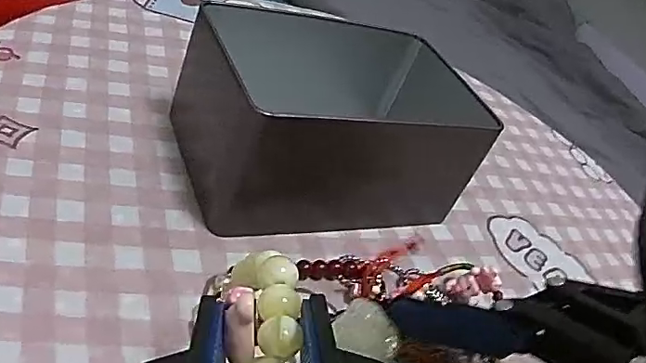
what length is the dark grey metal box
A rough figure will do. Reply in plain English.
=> The object referred to as the dark grey metal box is roughly 167 millimetres long.
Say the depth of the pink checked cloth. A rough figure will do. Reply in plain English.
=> The z-distance from the camera to the pink checked cloth is 239 millimetres.
